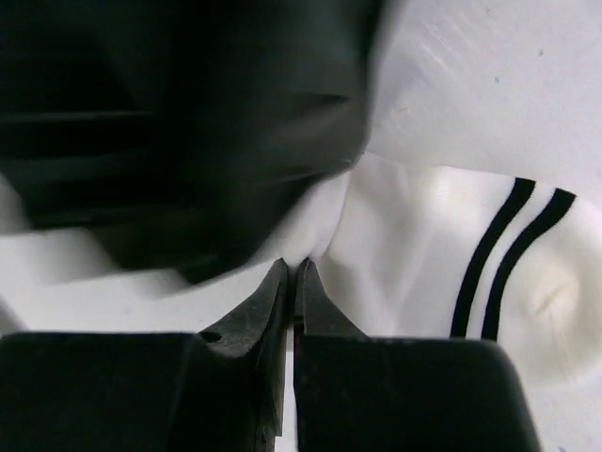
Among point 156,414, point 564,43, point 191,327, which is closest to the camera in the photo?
point 156,414

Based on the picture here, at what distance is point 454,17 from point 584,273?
111 millimetres

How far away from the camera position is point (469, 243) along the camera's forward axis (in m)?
0.148

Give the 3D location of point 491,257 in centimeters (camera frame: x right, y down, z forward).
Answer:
(7.3, 1.3, 14.8)

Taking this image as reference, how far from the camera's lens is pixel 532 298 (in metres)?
0.147

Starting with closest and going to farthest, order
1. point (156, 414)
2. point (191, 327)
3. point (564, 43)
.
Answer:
point (156, 414) < point (564, 43) < point (191, 327)

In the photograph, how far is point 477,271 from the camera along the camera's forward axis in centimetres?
14.9

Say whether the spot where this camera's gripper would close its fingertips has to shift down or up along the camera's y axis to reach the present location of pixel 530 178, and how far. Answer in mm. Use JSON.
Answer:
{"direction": "up", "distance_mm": 36}

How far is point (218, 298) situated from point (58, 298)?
83mm

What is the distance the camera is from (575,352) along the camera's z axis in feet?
0.483

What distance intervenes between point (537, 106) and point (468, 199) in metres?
0.042

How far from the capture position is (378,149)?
0.149 meters

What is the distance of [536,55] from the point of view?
0.136 metres

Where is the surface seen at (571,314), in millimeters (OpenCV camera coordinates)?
(105, 36, 146)

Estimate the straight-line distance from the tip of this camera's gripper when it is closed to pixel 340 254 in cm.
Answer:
2.3

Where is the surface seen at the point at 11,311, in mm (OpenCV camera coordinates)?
(-149, 44, 184)

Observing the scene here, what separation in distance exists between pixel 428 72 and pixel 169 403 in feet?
0.479

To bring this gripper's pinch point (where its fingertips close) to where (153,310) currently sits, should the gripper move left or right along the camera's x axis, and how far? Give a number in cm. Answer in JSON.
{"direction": "left", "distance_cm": 6.7}

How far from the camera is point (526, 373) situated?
151 millimetres

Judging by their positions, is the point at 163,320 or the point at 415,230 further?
the point at 163,320

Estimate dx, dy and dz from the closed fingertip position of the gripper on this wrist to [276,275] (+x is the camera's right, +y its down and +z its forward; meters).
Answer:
(-0.006, -0.001, -0.026)

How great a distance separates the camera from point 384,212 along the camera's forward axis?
0.152m

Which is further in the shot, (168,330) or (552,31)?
(168,330)

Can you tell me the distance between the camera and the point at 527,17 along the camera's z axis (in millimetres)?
135

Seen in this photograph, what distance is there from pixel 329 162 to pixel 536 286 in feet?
0.344

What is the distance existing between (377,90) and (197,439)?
0.138m

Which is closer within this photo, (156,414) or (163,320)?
(156,414)
